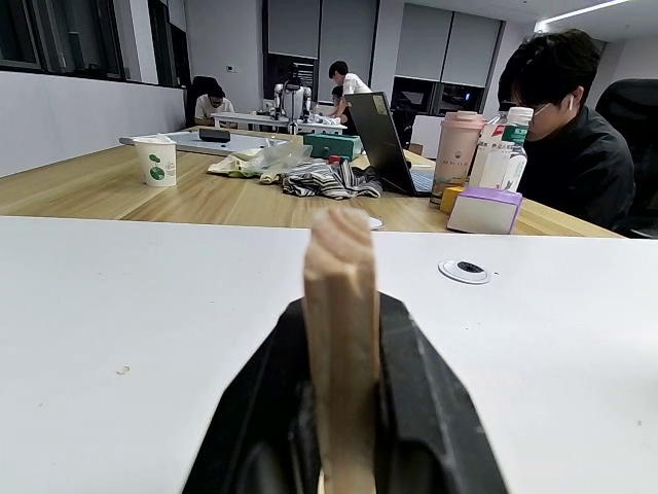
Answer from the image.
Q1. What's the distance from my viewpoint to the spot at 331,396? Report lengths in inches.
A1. 2.5 inches

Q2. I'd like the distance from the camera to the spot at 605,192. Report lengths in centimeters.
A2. 71.8 centimeters

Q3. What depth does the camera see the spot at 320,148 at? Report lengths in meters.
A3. 0.801 meters

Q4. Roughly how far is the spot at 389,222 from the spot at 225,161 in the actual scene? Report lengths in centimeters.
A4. 40.2 centimeters

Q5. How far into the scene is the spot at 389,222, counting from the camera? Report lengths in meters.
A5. 0.466 meters

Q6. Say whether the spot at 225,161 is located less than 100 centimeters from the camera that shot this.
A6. yes

